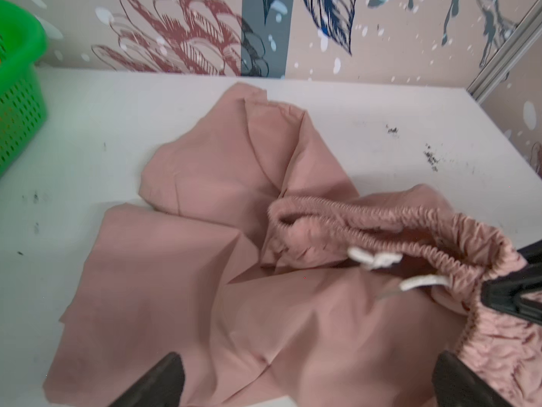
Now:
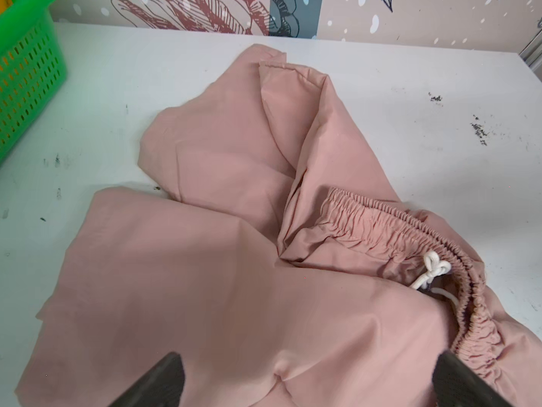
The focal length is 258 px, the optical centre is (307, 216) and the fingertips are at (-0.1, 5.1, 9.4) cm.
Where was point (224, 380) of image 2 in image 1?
[222, 366]
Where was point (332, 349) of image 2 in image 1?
[305, 333]
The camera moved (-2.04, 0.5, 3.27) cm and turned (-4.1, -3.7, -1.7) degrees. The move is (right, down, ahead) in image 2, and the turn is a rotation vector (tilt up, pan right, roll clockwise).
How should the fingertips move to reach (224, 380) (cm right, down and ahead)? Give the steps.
Match in image 1: (222, 366)
Lens distortion: small, but non-square pixels can throw off triangulation
Depth ≈ 19.3 cm
Right of the camera ≈ -6.3 cm
Down from the camera ≈ 11.5 cm
Offset = (right, down, depth) - fingertips = (-6.3, 11.5, 19.3) - (-0.1, 5.1, 9.4) = (-6.2, 6.4, 9.9) cm
Between the fingers? no
